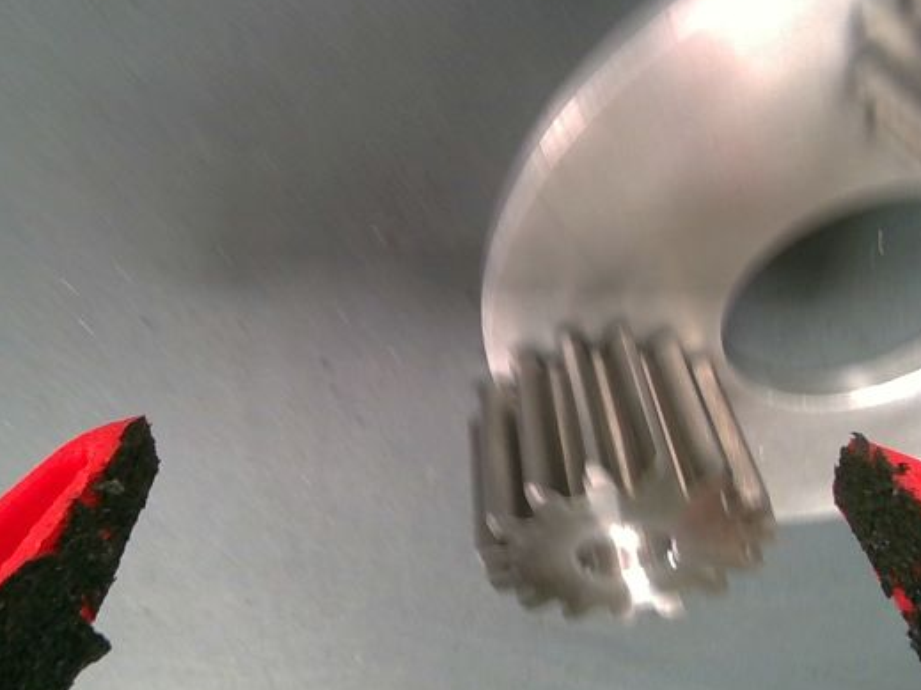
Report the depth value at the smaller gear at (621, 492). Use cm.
9.6
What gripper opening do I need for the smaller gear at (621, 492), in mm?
41
